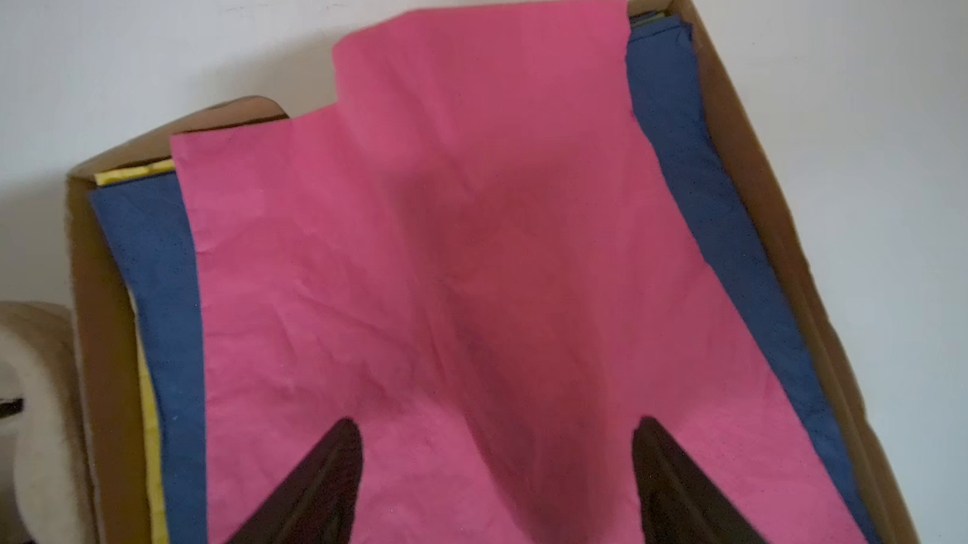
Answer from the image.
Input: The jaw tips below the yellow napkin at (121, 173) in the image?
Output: yes
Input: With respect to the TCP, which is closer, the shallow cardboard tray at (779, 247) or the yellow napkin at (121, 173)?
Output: the shallow cardboard tray
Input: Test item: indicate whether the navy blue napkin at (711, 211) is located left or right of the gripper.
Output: right
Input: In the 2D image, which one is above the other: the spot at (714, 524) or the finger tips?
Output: the finger tips
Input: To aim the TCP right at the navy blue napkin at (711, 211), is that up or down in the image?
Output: up
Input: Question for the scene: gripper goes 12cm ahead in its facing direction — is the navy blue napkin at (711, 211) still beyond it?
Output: no
